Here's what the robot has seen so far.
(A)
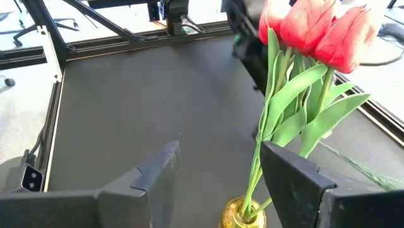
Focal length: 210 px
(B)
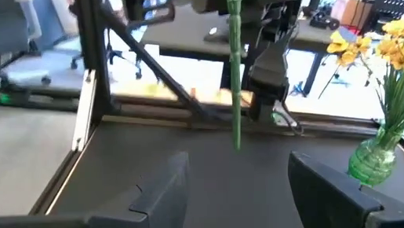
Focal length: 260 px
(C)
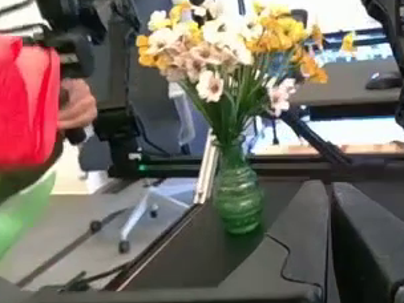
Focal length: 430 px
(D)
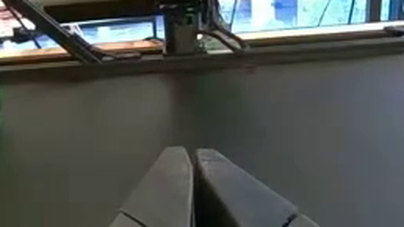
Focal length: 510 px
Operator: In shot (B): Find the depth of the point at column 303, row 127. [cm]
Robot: 60.8
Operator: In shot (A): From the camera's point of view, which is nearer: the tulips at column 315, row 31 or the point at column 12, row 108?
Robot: tulips at column 315, row 31
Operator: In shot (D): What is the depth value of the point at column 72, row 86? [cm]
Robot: 71.9
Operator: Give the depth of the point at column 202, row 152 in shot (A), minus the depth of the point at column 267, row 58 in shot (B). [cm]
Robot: -8.1
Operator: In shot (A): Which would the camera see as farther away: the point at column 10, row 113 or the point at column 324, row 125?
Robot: point at column 10, row 113
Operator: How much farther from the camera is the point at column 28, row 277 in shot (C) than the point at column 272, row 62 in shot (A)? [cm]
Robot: 236.8
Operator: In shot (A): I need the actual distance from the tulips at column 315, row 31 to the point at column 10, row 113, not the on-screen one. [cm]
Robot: 212.8
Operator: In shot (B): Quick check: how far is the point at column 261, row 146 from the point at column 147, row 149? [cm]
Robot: 24.2
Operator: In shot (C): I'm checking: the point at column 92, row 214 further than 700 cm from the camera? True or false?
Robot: false
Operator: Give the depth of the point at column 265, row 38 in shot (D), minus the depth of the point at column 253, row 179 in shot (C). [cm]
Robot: 21.2
